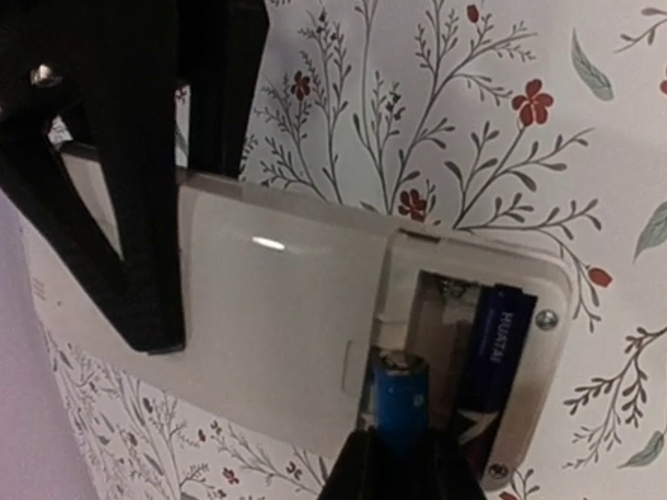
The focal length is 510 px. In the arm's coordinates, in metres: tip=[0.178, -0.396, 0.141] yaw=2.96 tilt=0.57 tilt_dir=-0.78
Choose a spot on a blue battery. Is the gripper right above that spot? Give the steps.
Blue battery: pixel (402, 399)
Spot straight below the gripper: (402, 453)
Error right in the picture ~ 0.002 m
Error up in the picture ~ 0.016 m
Picture right, in the arm's axes = (cos(yaw), sin(yaw)) = (cos(2.96), sin(2.96)) = (-0.984, 0.181)
Picture up, in the arm's axes = (-sin(yaw), cos(yaw)) = (-0.181, -0.984)
Move = error right * picture right + error up * picture up = 0.002 * (-0.984, 0.181) + 0.016 * (-0.181, -0.984) = (-0.005, -0.015) m
New position = tip + move = (0.178, -0.396) + (-0.005, -0.015) = (0.173, -0.411) m
Length of the move = sqrt((-0.005)**2 + (-0.015)**2) = 0.016 m
Lined up (within 0.02 m)? 0.016 < 0.02, so yes
